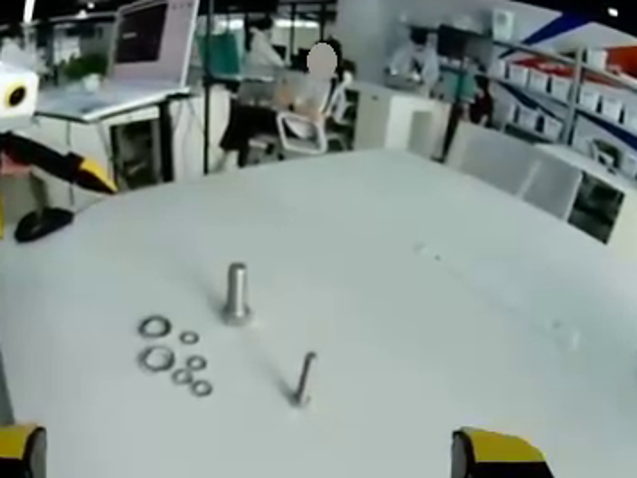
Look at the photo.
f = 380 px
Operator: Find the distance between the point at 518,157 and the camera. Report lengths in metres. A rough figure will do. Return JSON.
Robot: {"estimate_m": 1.02}
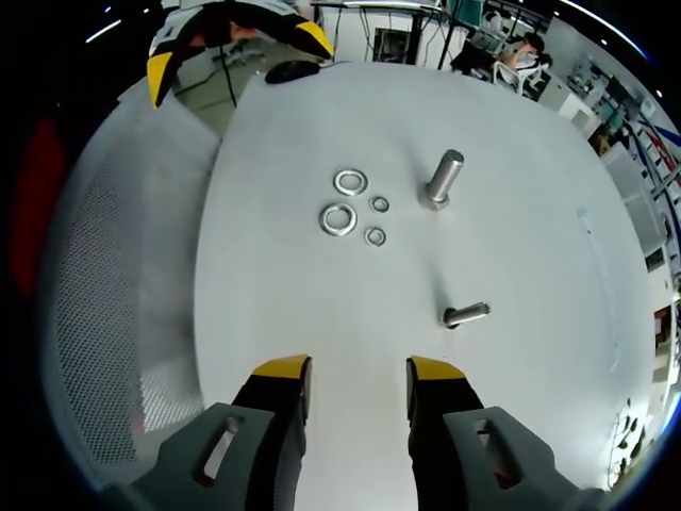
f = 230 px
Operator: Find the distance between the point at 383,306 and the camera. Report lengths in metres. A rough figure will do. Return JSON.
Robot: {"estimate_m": 0.18}
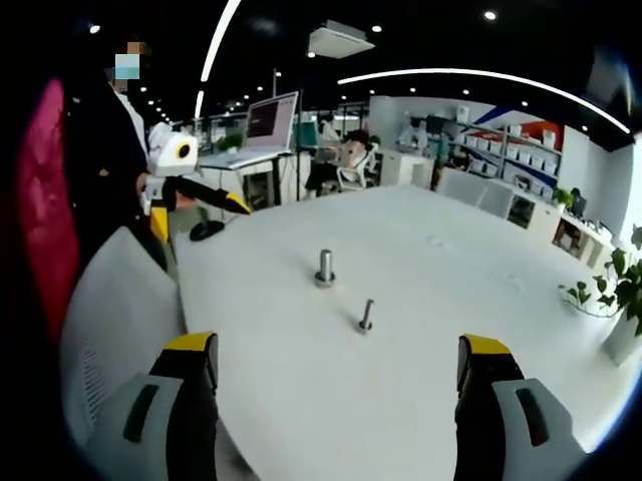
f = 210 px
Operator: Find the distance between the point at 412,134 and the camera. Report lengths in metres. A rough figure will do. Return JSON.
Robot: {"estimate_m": 3.81}
